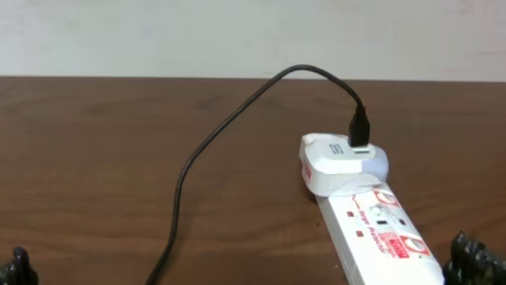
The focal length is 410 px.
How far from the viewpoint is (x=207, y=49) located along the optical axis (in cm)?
59.3

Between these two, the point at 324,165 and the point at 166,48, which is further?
the point at 166,48

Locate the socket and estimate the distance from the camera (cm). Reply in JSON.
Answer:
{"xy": [380, 246], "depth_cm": 30.2}

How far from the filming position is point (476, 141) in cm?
49.9

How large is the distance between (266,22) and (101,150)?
29.6cm

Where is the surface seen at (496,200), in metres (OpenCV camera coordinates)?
(0.232, 0.056, 0.402)

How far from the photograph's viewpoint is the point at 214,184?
39.5 cm

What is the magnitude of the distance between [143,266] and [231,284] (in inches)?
2.66

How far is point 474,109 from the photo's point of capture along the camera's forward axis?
57.6 centimetres

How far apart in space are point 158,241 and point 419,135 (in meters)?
0.339

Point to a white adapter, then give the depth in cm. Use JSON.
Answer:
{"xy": [338, 158], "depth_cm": 34.3}

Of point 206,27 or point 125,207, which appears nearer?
point 125,207

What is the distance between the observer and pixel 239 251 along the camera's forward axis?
323 millimetres

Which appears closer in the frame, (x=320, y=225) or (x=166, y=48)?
(x=320, y=225)

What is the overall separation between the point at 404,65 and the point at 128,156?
0.444 meters

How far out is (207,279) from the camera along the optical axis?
0.978ft

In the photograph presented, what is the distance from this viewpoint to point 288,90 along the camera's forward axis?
23.37 inches

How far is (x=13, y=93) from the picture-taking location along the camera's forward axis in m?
0.537

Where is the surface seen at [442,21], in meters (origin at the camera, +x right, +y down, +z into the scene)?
(0.275, -0.178, 0.609)
